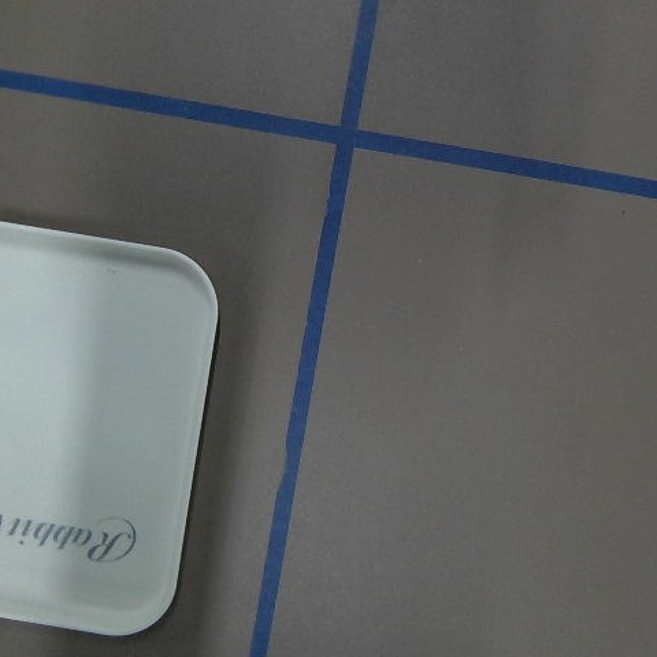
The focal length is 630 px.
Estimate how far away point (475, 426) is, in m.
0.372
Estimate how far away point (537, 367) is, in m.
0.370
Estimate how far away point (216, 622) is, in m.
0.376
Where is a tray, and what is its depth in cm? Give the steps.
Position in the image: (67, 342)
Endpoints: (6, 617), (66, 234)
Size in pixels = √((66 - 6)² + (617 - 234)²) = 388 px
Actual size ≈ 22.6 cm
Distance = focal length · actual size / size in pixels = 630 · 22.6 / 388 = 36.7 cm
